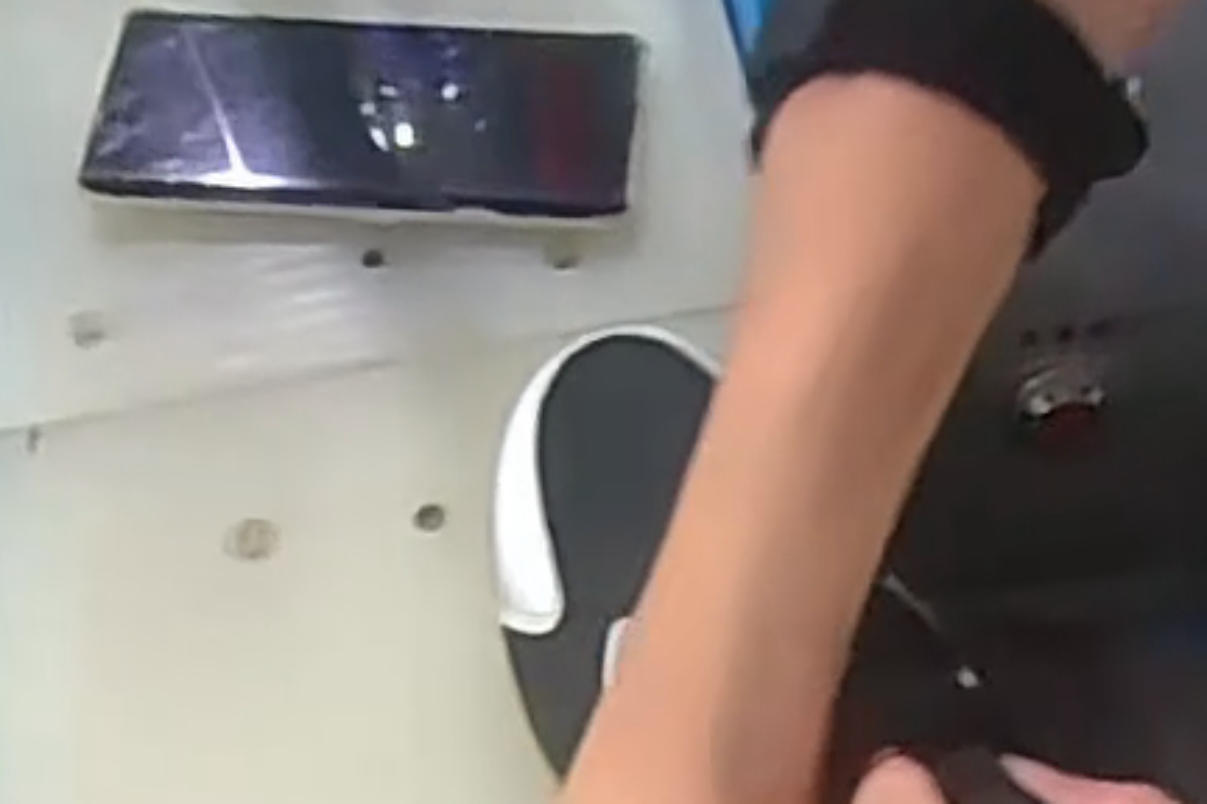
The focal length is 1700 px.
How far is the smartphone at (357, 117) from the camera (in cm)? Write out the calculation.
Edges: (95, 106), (637, 135)
Physical span across the view ≈ 16.5 cm
Apparent span = √((637 − 95)² + (135 − 106)²) = 543 px
Distance = focal length × physical span ÷ apparent span = 1700 × 16.5 ÷ 543 = 51.7 cm
